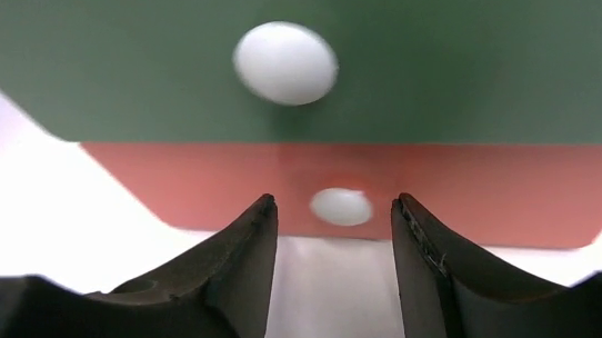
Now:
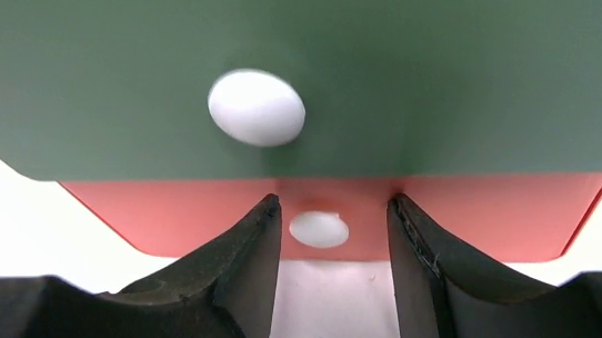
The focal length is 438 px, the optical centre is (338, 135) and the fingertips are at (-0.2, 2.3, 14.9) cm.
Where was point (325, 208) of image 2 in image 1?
[349, 181]
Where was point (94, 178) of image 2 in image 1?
[113, 140]
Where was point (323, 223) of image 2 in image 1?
[345, 198]
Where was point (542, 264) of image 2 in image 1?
[568, 252]
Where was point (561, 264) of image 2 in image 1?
[588, 254]
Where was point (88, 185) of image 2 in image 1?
[107, 146]
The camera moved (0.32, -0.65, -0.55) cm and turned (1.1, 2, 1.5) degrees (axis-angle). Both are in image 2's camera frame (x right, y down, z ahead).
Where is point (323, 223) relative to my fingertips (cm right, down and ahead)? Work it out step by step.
Match in image 1: (345, 198)
Lens distortion: small
With the camera's turn undone = (345, 198) rotated by (-1.1, -2, -1.5) degrees = (331, 207)
Parallax in y = 207 - 223 = -16 px
Pixels from centre = 207 - 135 = 72 px
Depth = (focal length × move down - pixels from centre × move ahead) / parallax = (438 × (-0.65) - 72 × (-0.55)) / (-16) = (-284.7 - (-39.6)) / (-16) = -245.1 / (-16) = 15.3 cm
Right of the camera = (x - centre x) × depth / focal length = (323 - 338) × 15.3 / 438 = -0.5 cm
Down from the camera = (y - centre y) × depth / focal length = (223 - 135) × 15.3 / 438 = 3.1 cm
Offset = (right, down, depth) - fingertips = (-0.5, 3.1, 15.3) - (-0.2, 2.3, 14.9) = (-0.3, 0.8, 0.4) cm
Between the fingers? yes
